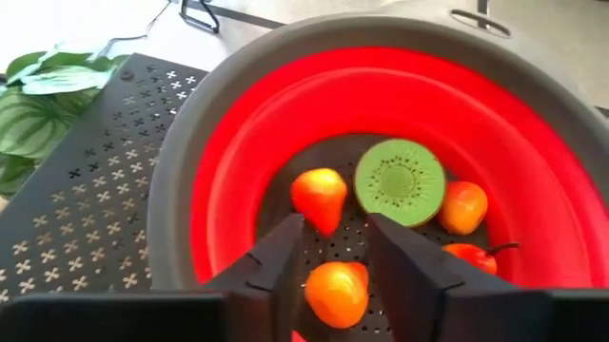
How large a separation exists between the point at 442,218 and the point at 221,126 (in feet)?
0.404

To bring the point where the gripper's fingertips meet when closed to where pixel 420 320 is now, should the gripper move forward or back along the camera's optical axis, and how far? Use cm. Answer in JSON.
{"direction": "back", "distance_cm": 4.1}

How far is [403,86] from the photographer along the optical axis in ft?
0.581

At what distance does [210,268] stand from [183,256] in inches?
0.69

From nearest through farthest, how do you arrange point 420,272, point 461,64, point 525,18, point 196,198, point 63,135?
point 420,272 < point 196,198 < point 461,64 < point 63,135 < point 525,18

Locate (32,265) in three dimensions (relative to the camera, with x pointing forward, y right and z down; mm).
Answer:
(160, -145, 50)

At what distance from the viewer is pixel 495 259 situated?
16.0cm

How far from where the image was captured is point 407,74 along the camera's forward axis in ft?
0.571

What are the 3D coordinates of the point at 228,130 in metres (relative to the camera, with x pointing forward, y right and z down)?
(0.139, -0.037, -0.018)

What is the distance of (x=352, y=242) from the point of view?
0.562 feet

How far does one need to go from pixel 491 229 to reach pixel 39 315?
0.609 feet

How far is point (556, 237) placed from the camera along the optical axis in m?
0.144

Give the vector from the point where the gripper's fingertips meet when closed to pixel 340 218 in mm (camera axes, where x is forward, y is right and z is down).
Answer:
(66, 6, 9)

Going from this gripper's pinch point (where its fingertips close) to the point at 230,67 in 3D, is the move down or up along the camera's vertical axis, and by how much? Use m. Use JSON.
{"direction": "up", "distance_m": 0.063}

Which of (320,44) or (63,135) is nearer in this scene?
(320,44)

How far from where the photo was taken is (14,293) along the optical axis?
0.503 feet

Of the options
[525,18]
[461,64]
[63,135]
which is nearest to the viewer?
[461,64]

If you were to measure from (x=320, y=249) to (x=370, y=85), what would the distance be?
0.097 m

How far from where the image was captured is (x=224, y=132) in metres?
0.136

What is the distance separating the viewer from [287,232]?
87mm

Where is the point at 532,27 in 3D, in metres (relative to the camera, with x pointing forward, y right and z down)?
(2.079, 1.513, -0.978)

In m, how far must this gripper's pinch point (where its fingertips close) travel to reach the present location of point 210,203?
0.056

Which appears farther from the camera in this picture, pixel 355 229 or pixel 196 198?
pixel 355 229

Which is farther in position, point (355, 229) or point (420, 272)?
point (355, 229)

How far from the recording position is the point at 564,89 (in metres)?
0.150

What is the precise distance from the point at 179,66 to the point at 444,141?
19.6 centimetres

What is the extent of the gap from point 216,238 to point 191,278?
1.14 inches
